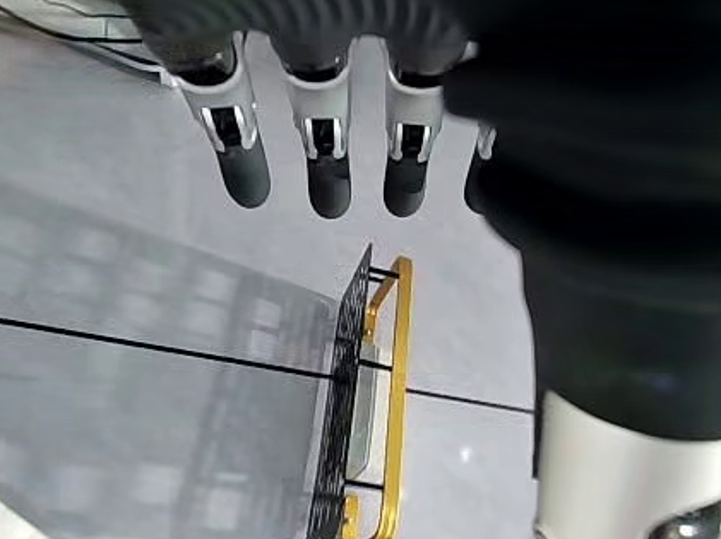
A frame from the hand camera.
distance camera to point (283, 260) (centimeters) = 68.0
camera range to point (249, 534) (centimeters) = 49.1
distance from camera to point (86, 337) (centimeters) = 55.1
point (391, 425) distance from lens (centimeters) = 46.7
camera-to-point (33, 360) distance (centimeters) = 52.3
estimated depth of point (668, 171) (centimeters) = 4.7
